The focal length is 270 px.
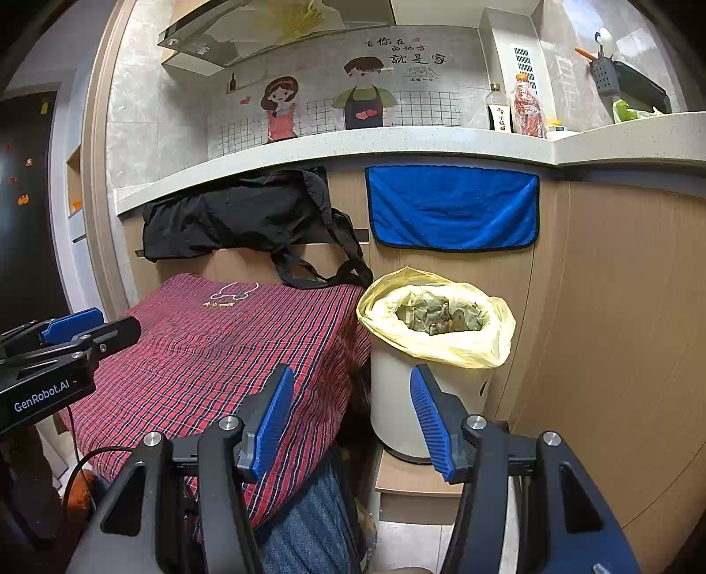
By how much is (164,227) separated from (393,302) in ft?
2.28

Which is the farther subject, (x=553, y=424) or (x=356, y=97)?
(x=356, y=97)

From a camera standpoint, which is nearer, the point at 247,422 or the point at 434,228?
the point at 247,422

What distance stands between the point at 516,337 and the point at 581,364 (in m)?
0.23

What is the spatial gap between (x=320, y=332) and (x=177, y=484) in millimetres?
362

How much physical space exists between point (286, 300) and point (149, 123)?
107.0 cm

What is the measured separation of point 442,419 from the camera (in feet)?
0.26

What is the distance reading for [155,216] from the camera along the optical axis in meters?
0.66

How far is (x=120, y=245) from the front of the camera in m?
0.75

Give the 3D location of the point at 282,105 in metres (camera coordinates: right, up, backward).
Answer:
(-0.315, 0.882, -0.981)

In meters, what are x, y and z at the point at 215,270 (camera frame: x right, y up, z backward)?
(-0.384, 0.081, -0.700)

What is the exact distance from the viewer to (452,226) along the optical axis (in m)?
0.50

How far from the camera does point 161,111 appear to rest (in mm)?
773

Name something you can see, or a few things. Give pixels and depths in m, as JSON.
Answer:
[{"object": "plaid cloth", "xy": [211, 353], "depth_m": 0.373}, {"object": "low wooden block", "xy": [414, 486], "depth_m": 0.419}]

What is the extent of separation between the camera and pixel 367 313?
1.505ft

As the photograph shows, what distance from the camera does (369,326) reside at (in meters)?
0.42

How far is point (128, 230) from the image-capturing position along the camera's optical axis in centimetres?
75.0

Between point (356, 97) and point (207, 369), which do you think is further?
point (356, 97)
